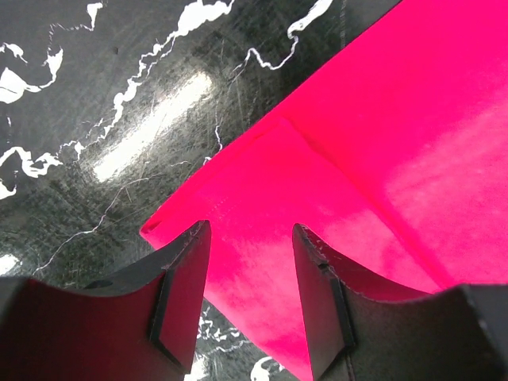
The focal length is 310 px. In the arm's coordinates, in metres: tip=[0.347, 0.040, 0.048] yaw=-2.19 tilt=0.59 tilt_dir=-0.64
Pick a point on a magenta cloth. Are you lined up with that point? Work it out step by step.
Magenta cloth: at (383, 155)
Going straight down, the gripper lands at: (251, 213)
Error right in the image ≈ 0.074 m
Error up in the image ≈ 0.033 m
Image right, in the arm's axes = (cos(yaw), sin(yaw)) = (cos(-2.19), sin(-2.19)) = (-0.580, -0.814)
Image up, in the arm's axes = (-sin(yaw), cos(yaw)) = (0.814, -0.580)
Move = error right × image right + error up × image up = 0.074 × (-0.580, -0.814) + 0.033 × (0.814, -0.580) = (-0.016, -0.079) m
Target = tip + move = (0.347, 0.040) + (-0.016, -0.079) = (0.331, -0.039) m
Distance to move = √((-0.016)² + (-0.079)²) = 0.081 m
Lined up (within 0.02 m)? 0.081 ≥ 0.02, so no
